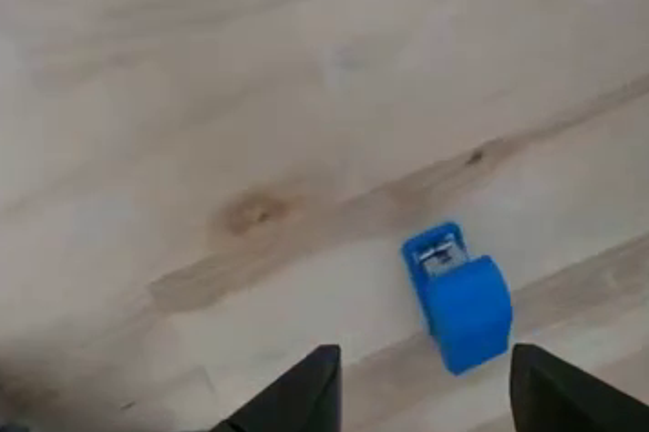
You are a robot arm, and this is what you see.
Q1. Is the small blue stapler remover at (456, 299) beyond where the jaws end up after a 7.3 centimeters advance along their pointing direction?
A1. No.

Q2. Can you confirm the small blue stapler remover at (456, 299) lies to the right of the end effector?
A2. Yes.

